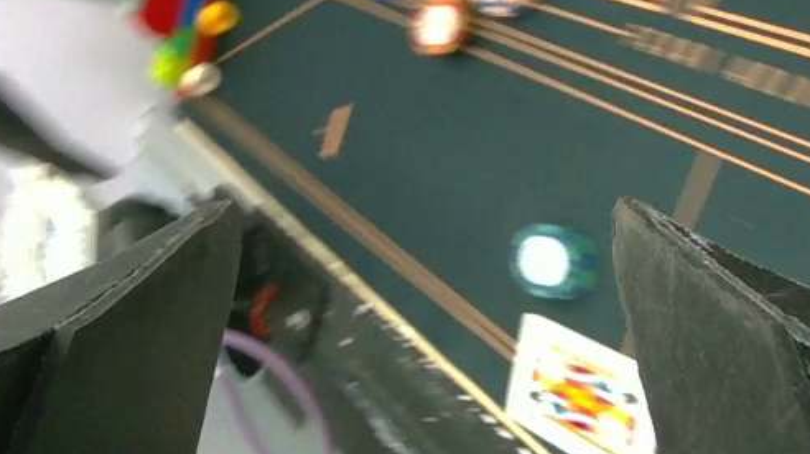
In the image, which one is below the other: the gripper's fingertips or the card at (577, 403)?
The card at (577, 403).
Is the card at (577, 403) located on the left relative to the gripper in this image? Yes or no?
No.
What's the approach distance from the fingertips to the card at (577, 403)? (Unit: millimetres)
73 millimetres.
